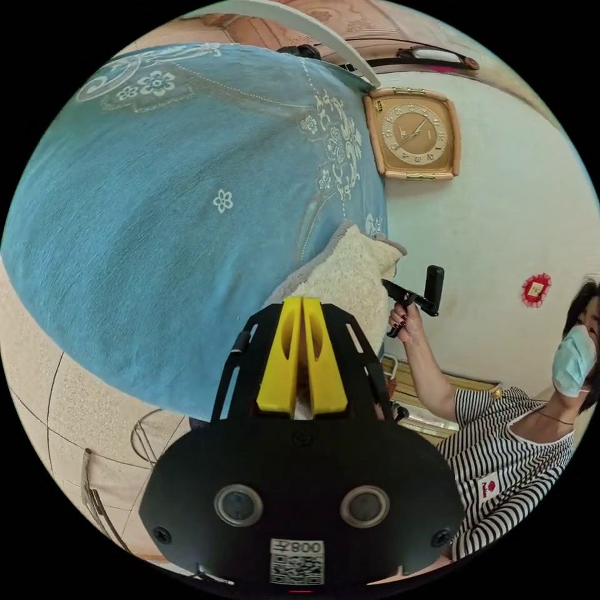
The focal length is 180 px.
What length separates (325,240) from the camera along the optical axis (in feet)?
0.864

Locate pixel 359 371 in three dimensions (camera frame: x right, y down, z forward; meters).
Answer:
(0.025, 0.029, 0.074)

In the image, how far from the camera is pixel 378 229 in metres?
0.559

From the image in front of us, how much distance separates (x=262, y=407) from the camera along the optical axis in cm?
6.1

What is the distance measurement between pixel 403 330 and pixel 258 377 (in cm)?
40.3

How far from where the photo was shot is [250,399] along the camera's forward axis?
0.062 m

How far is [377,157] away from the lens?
1.389 feet

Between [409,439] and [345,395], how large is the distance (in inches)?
1.20

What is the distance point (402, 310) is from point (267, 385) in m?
0.394

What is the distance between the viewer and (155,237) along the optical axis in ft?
0.267

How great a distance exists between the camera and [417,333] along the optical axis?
36.3cm

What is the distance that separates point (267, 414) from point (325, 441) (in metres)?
0.026

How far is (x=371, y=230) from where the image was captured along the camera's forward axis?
491 mm

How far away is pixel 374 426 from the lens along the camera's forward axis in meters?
0.049

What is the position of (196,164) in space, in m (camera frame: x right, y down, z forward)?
(-0.076, -0.101, 0.087)

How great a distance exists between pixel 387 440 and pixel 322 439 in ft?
0.072

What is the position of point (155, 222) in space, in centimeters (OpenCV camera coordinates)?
(-9.1, -5.2, 7.9)

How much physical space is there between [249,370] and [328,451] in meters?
0.046
